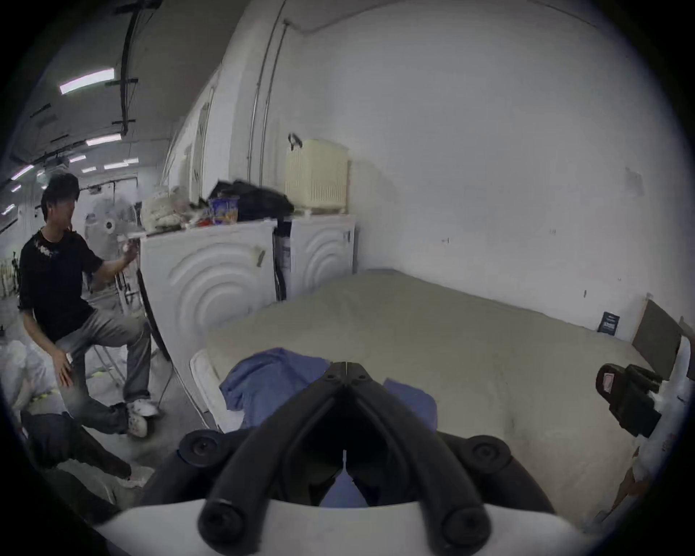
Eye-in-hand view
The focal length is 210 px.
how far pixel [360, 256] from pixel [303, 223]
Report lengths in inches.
Straight line: 26.7 inches.
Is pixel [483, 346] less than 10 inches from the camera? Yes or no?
No
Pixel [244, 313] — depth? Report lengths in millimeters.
815 millimeters, roughly.
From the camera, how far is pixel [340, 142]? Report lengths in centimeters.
The depth is 140.4 centimeters.
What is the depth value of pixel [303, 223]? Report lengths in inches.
The camera is 38.3 inches from pixel [303, 223].
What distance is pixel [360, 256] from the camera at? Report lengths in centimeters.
Roughly 156.4 centimeters from the viewpoint.
